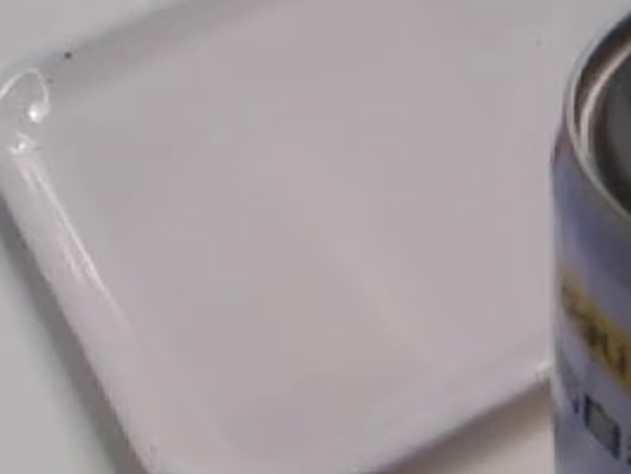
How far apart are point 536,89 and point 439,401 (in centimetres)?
11.3

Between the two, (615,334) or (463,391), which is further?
(463,391)

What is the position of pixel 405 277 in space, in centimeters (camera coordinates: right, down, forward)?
(2.3, 1.0, 30.2)

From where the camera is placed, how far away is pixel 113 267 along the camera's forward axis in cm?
32.0

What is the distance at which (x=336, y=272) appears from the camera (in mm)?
307

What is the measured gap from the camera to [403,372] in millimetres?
282

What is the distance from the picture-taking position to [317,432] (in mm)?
274

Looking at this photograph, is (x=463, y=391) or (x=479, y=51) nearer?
(x=463, y=391)

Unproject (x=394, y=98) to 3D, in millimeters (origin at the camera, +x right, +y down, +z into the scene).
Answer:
(23, -41, 351)

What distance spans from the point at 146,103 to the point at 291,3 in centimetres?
6.2

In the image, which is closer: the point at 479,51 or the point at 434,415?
the point at 434,415

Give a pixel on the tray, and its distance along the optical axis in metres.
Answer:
(53, 234), 0.329 metres

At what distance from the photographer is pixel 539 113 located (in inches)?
13.28

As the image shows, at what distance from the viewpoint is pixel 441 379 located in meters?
0.279

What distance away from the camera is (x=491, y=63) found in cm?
35.5

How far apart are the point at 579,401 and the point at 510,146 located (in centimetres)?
18.3

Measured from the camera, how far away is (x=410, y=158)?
33.2 cm

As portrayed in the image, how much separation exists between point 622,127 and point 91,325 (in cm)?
19.8
